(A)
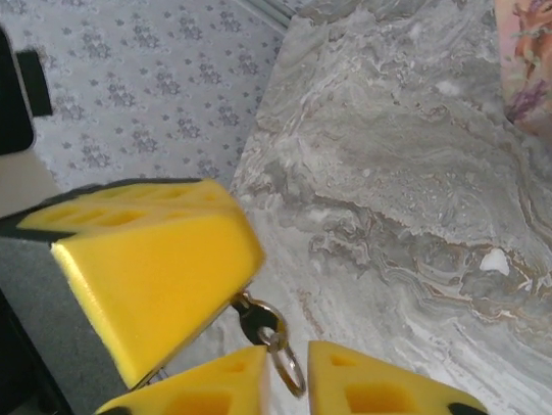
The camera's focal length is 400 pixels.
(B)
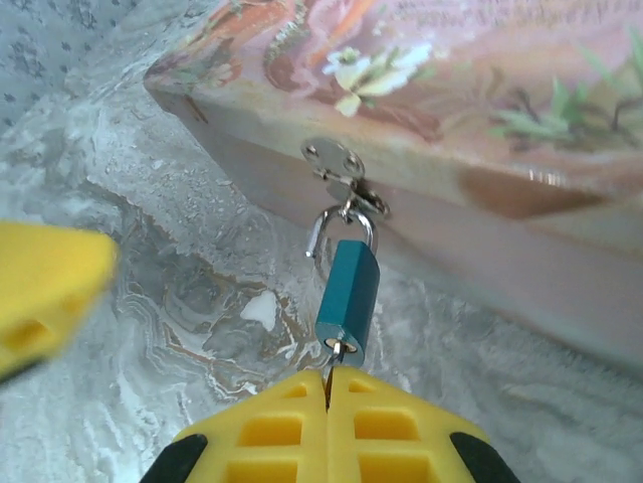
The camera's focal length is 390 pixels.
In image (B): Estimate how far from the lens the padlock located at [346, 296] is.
9.6 centimetres

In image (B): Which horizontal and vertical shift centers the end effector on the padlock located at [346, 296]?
Right: 0.5 centimetres, up: 1.9 centimetres

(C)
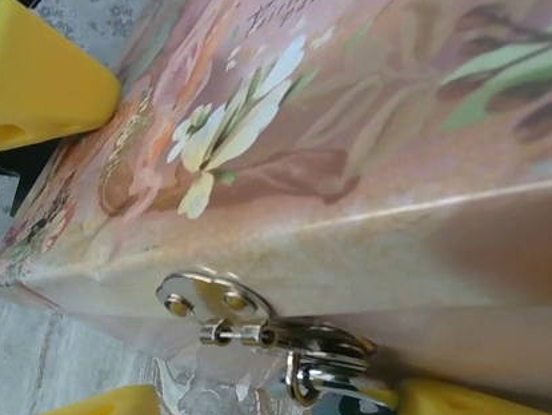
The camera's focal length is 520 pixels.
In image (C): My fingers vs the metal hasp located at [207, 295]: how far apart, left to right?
Left: 1.0 centimetres

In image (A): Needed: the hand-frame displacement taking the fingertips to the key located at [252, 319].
Left: 0.9 centimetres, up: 0.7 centimetres, forward: 0.7 centimetres

